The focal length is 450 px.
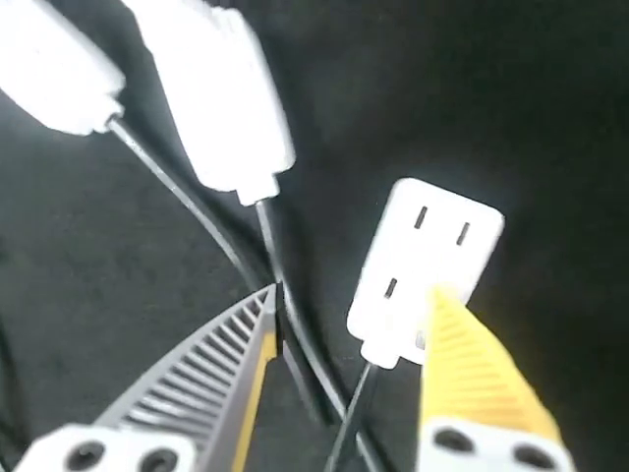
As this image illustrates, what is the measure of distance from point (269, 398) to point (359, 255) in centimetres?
6.0

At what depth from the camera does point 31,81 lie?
0.485 feet

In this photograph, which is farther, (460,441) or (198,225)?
(198,225)

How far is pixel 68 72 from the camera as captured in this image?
148 mm

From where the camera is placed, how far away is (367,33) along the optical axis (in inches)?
5.64

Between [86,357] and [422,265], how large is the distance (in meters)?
0.13

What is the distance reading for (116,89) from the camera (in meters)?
0.15

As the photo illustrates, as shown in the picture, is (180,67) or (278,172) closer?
(180,67)

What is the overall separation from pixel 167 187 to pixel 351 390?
0.313 feet

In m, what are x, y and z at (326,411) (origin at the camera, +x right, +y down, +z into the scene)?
(0.008, 0.062, 0.153)

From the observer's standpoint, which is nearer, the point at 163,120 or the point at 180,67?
the point at 180,67

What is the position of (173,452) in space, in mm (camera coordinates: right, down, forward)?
(-21, 36, 72)

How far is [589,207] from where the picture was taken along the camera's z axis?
13.2 centimetres

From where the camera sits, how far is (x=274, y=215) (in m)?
0.15

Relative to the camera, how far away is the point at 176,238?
0.528ft

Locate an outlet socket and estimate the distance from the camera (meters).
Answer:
[428, 266], 0.126 meters

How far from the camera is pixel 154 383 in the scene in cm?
9.0

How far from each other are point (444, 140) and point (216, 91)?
0.233 feet

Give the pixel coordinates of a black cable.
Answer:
(314, 361)
